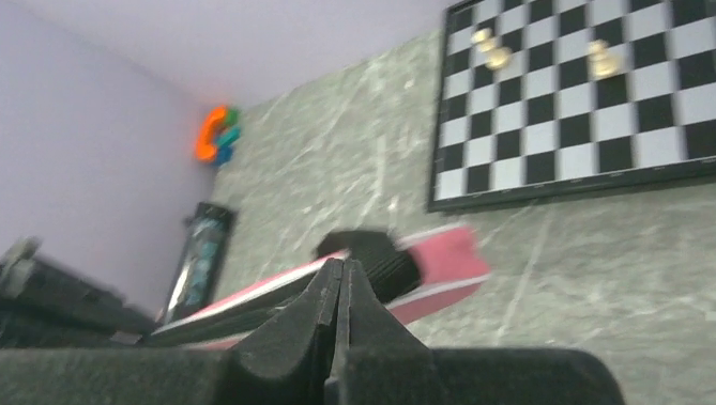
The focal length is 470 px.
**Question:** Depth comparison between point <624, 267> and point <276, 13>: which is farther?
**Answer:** Point <276, 13>.

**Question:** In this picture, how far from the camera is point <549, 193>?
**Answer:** 47.2 cm.

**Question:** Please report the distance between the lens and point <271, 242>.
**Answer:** 79.1 cm.

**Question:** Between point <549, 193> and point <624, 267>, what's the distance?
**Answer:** 9.9 cm.

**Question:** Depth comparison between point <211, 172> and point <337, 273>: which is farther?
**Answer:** Point <211, 172>.

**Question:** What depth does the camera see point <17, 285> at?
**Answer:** 26.6 cm.

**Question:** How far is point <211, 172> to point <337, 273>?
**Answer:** 98.9 cm.

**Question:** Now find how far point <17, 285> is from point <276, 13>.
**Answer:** 59.9 cm.

